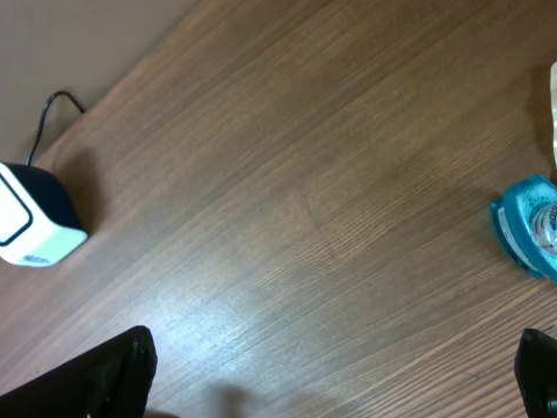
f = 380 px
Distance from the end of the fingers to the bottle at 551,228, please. Around 15.3 cm, I'd say.
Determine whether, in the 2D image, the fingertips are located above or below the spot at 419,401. The fingertips appear above the spot at 419,401 in the 2D image.
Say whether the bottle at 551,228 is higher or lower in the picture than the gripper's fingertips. In the picture, the bottle at 551,228 appears higher than the gripper's fingertips.
